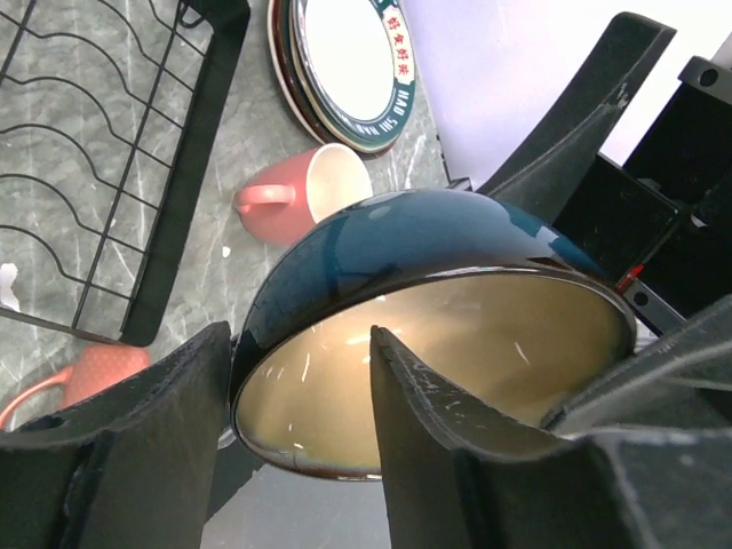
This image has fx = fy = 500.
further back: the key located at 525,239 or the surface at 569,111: no key visible
dark blue bowl (x, y): 410,245
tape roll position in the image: not visible
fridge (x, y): can't see any fridge
